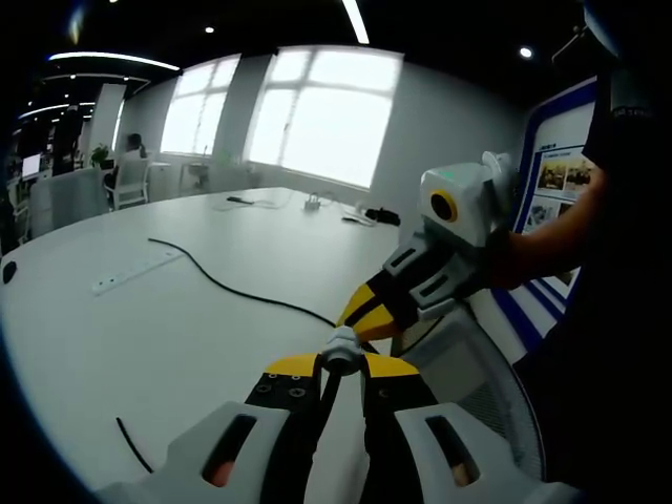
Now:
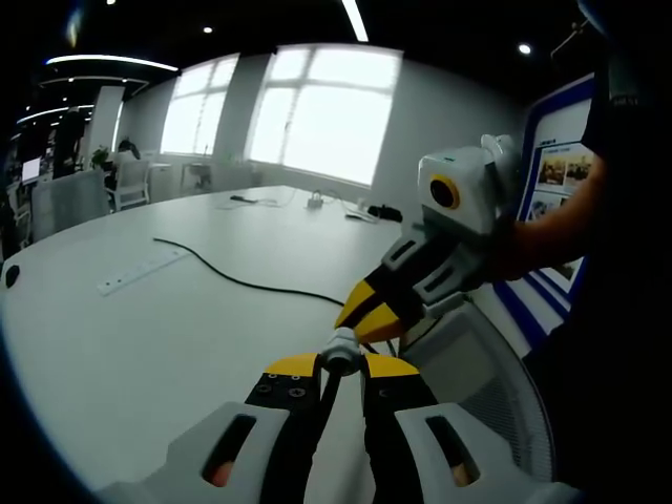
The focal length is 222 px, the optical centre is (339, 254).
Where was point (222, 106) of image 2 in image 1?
[222, 107]
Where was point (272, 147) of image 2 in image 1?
[271, 148]
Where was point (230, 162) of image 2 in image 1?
[229, 162]
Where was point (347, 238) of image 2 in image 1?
[343, 242]
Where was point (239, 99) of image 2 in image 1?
[240, 99]
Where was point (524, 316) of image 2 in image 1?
[521, 321]
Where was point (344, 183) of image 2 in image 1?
[343, 185]
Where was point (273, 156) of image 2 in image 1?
[272, 158]
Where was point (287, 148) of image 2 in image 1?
[286, 150]
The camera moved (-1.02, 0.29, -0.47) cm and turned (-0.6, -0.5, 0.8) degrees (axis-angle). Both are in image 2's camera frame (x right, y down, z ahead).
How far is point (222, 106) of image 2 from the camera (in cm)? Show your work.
In image 1: (222, 107)
Lens distortion: too large to triangulate
Depth by eye ~ 259.5 cm
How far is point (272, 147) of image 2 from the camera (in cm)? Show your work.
In image 1: (271, 148)
Lens distortion: too large to triangulate
Depth by eye ~ 263.1 cm
